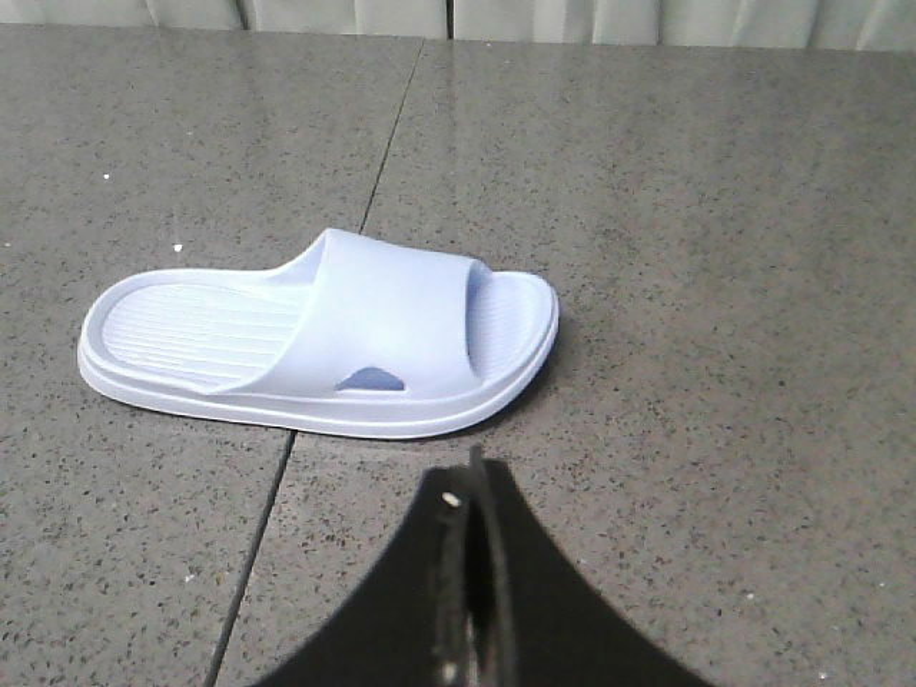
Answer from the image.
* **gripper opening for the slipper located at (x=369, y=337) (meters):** 0.099
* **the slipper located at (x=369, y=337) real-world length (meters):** 0.228
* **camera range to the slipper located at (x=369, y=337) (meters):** 0.322
